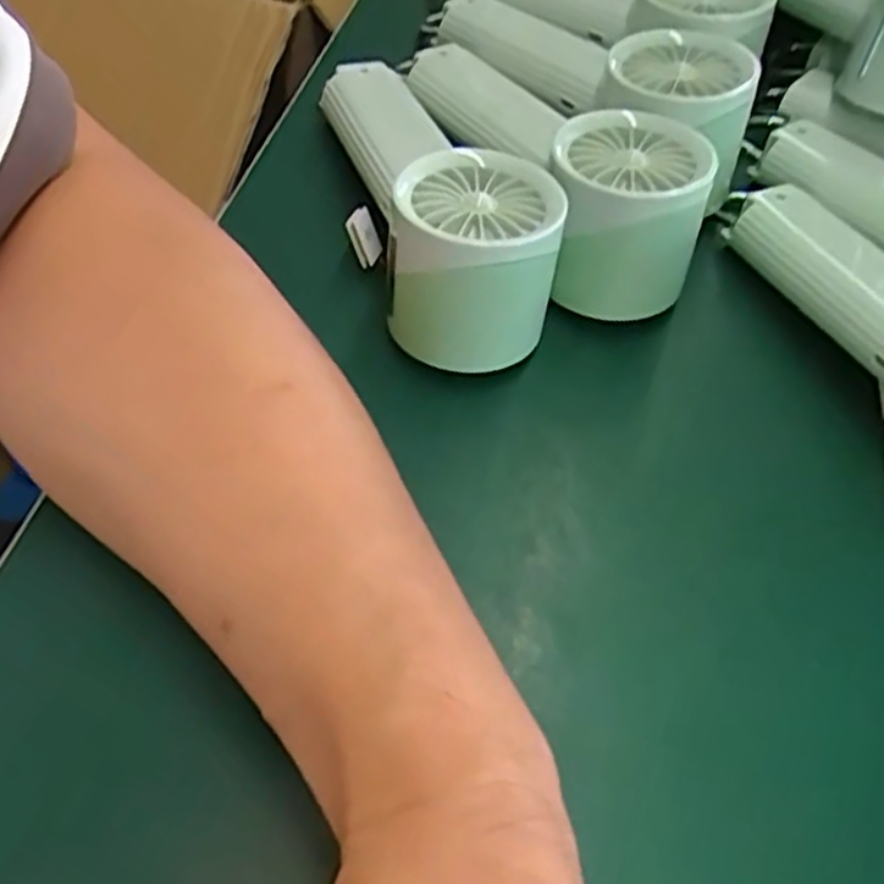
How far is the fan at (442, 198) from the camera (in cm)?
36.2
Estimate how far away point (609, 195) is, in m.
0.345
